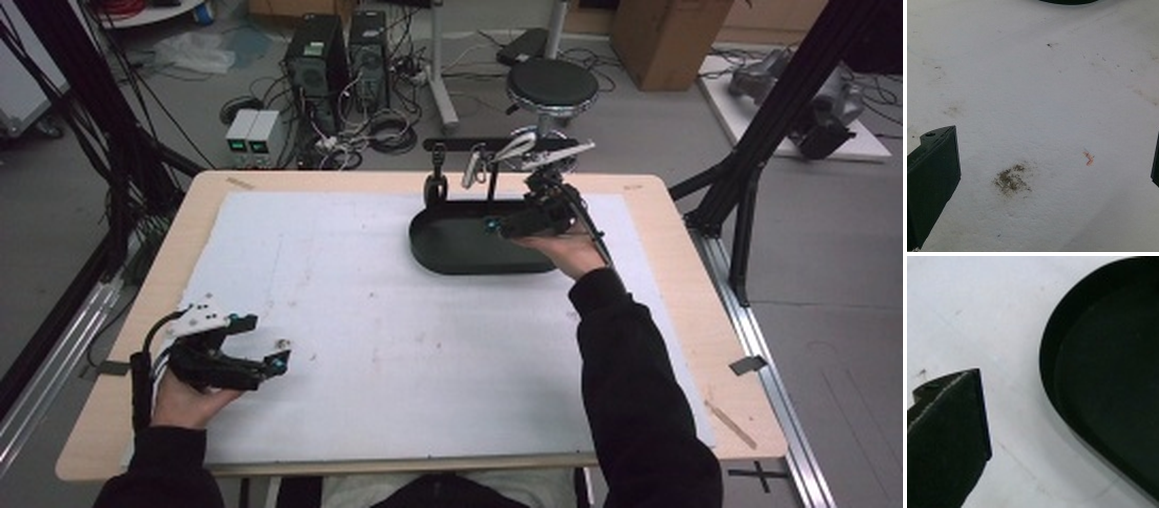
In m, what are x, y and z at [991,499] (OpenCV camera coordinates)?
(-0.023, 0.070, 0.249)

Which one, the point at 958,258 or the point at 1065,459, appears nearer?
the point at 1065,459

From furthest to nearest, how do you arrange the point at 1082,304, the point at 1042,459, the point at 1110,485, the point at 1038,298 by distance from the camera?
the point at 1038,298 > the point at 1082,304 > the point at 1042,459 > the point at 1110,485

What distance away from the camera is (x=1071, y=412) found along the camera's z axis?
0.844ft

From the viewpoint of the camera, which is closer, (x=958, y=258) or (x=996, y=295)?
(x=996, y=295)

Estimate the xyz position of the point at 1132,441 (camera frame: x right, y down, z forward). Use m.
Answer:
(0.061, 0.037, 0.237)

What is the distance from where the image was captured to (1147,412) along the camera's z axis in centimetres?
24.2

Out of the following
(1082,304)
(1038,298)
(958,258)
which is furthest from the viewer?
(958,258)

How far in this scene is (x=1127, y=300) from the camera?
28.9 cm

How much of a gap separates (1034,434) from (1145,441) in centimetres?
7.1

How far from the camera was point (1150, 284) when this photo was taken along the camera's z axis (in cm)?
28.5

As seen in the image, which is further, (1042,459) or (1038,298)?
(1038,298)

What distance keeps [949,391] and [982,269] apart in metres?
0.288

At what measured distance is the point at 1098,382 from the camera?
0.865ft

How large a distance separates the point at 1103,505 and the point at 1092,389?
7.5 cm

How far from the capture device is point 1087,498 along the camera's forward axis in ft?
0.759

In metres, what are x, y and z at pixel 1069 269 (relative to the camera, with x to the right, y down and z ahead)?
(0.030, -0.093, 0.325)

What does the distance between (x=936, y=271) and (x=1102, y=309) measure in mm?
161

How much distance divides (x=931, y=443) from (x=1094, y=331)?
22.0 cm

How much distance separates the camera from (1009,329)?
1.019 feet

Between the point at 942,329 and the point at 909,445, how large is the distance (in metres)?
0.268

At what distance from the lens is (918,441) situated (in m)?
0.076

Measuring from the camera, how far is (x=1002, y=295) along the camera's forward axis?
1.088 ft
